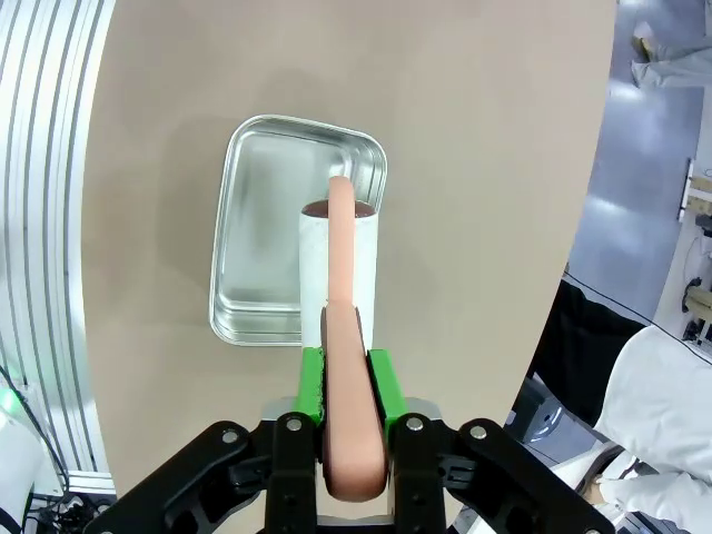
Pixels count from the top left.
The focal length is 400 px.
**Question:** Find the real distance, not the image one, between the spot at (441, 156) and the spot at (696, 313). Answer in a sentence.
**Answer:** The spot at (441, 156) and the spot at (696, 313) are 310.6 cm apart.

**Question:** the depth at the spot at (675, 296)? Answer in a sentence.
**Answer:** Seen from the camera, the spot at (675, 296) lies at a depth of 224.0 cm.

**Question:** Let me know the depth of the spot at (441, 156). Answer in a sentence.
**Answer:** The depth of the spot at (441, 156) is 39.6 cm.

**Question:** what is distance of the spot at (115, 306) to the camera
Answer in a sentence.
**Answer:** The spot at (115, 306) lies at roughly 32.2 cm from the camera.

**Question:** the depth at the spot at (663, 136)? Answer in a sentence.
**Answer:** The camera is separated from the spot at (663, 136) by 169.7 cm.

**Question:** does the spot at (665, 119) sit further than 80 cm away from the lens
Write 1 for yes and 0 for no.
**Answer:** 1

